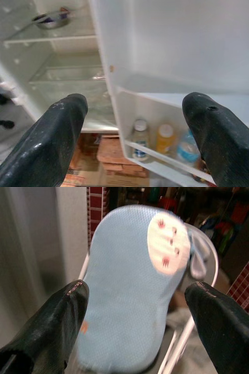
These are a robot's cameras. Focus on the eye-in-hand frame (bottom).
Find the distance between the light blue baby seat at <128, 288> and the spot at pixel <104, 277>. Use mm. Roughly 77 millimeters.
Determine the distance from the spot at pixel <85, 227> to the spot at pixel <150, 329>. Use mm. That's roughly 517 millimeters.
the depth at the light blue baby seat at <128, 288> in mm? It's about 424 millimeters away.
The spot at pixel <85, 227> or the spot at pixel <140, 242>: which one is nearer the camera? That's the spot at pixel <140, 242>.
